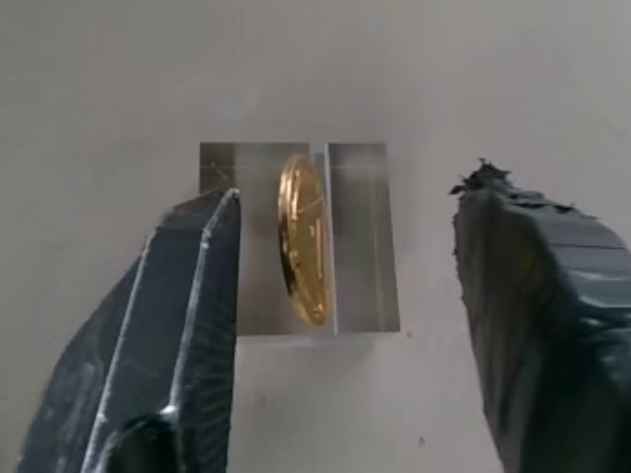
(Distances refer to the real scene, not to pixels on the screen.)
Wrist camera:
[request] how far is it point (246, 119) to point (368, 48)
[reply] 1.3 inches
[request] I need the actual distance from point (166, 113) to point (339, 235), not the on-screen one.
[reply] 1.6 inches
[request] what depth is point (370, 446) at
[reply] 5.0 inches
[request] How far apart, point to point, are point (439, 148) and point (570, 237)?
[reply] 2.8 inches
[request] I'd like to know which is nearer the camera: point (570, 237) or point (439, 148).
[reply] point (570, 237)
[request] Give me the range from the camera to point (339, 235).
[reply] 5.3 inches
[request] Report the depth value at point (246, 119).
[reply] 5.5 inches
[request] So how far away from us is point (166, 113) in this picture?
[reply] 5.5 inches
